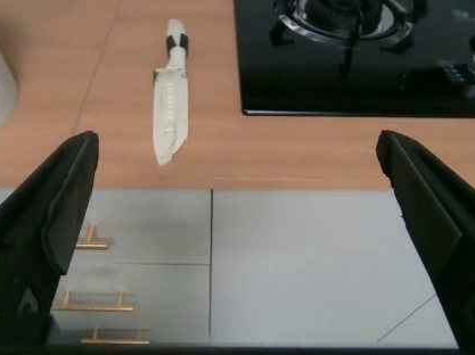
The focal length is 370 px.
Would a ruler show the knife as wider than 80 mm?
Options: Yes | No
No
